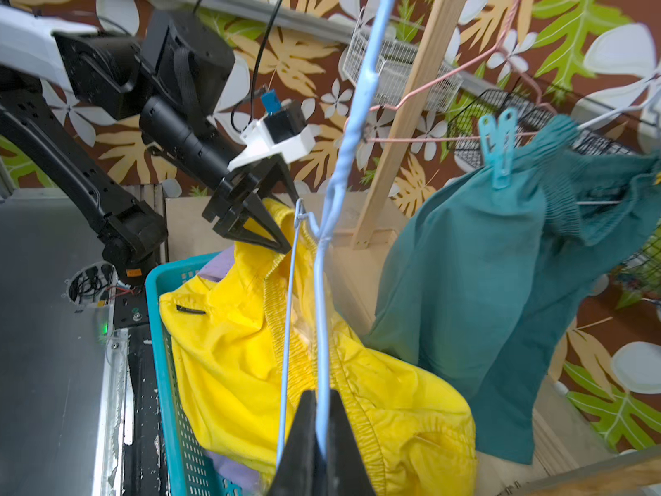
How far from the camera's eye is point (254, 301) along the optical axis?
0.391 metres

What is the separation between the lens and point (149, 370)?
0.412 meters

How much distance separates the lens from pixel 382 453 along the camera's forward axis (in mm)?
271

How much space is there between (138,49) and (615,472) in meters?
0.640

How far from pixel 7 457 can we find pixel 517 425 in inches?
28.05

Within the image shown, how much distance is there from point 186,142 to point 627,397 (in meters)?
0.832

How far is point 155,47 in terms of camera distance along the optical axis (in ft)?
0.810

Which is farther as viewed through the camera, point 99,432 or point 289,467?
point 99,432

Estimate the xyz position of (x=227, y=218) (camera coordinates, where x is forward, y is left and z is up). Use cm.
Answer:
(29.4, 11.1, 3.0)

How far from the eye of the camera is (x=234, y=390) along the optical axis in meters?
0.333

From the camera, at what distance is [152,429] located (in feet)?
1.203

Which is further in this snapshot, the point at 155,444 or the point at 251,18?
the point at 251,18

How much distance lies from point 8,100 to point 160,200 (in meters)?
0.347

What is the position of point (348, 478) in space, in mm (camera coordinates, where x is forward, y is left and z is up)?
(60, -4, -46)

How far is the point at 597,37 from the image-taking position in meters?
0.525

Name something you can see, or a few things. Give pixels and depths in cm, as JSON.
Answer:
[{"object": "light-blue clothespin", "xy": [498, 146], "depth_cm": 22.3}]

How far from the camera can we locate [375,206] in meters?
0.658
